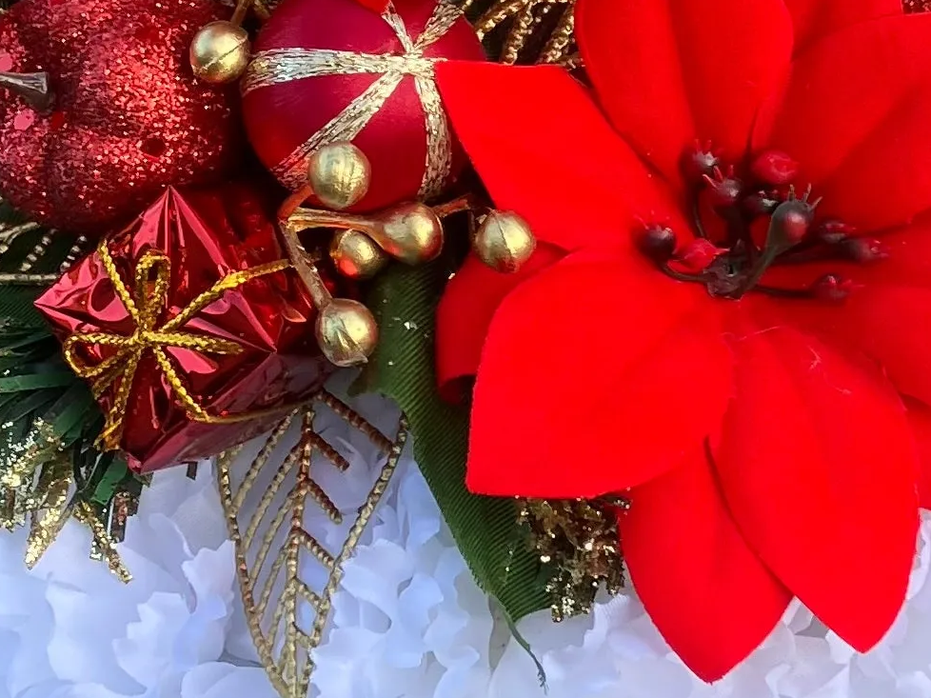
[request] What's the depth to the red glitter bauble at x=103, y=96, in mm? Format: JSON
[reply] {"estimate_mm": 445}
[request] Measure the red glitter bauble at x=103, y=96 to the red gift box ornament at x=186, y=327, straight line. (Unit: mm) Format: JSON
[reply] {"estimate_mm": 34}
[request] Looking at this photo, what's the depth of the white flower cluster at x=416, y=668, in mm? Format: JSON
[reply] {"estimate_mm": 457}
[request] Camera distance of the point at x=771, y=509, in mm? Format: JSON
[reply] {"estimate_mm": 433}
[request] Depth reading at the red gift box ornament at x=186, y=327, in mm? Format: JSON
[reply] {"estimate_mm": 438}
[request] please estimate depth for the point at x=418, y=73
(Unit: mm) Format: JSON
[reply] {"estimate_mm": 442}
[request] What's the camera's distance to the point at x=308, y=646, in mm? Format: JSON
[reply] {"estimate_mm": 455}
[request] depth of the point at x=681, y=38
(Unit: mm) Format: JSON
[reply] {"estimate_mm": 441}
